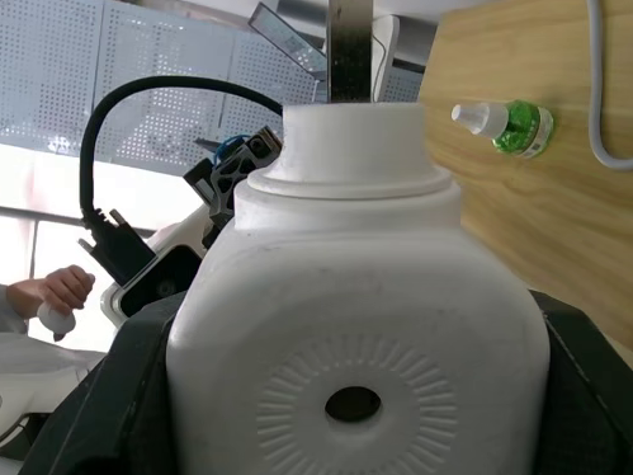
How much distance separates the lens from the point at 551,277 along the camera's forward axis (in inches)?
16.30

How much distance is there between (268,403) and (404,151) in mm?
41

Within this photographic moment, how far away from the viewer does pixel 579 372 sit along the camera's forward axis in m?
0.066

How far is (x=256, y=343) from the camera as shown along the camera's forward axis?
67 mm

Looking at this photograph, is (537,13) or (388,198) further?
(537,13)

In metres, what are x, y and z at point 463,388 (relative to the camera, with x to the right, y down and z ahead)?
(0.021, 0.021, 0.071)

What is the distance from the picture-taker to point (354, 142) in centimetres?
6.9

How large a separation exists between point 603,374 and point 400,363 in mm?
26

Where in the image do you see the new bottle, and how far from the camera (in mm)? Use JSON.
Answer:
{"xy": [502, 127], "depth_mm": 441}

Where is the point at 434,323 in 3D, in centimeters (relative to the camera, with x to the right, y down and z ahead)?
(1.6, 1.2, 6.7)

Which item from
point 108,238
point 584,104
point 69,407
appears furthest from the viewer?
point 584,104

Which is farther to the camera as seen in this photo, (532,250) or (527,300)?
(532,250)

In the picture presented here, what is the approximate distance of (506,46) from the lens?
52.6 cm

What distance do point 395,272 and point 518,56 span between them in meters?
0.513

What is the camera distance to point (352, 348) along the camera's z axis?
0.226 feet

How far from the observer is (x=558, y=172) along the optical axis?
0.424 metres

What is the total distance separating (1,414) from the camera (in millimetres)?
264

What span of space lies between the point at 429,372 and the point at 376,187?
0.027 m
